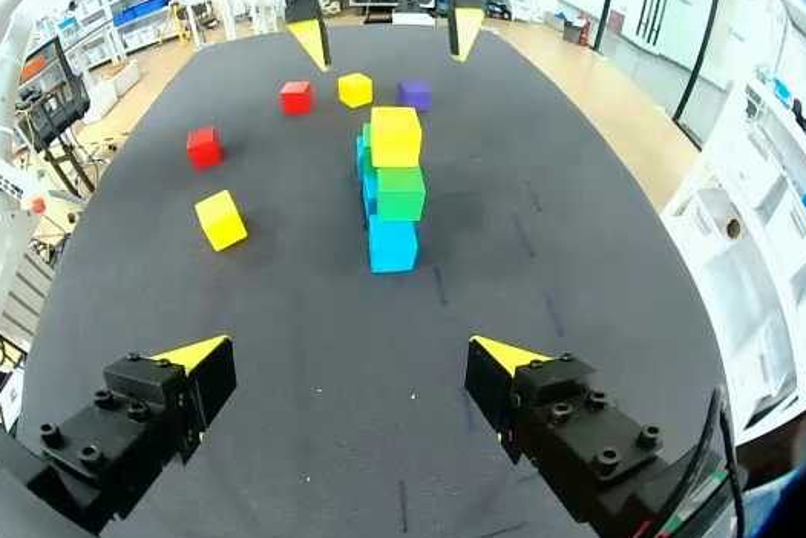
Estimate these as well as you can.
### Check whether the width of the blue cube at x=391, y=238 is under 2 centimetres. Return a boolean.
false

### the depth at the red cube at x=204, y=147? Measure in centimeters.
29.6

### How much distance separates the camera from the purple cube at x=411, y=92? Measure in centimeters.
34.3

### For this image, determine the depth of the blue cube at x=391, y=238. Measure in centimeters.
21.3

